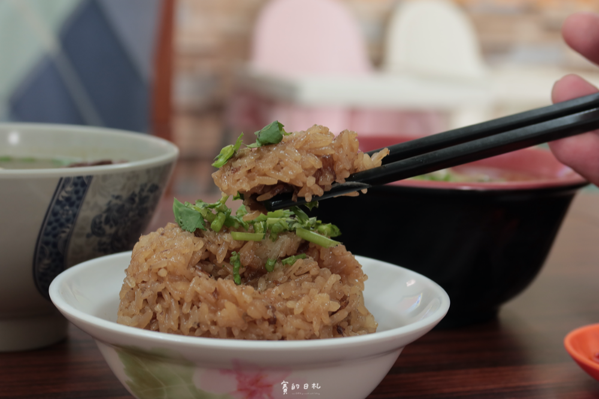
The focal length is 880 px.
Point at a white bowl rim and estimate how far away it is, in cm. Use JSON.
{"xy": [241, 344], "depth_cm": 24.9}
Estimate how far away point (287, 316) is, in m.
0.280
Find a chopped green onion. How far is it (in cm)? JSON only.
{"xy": [315, 238], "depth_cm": 30.4}
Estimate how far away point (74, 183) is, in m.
0.323
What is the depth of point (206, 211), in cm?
30.9
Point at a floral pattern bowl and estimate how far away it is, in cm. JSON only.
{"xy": [241, 357], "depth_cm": 25.1}
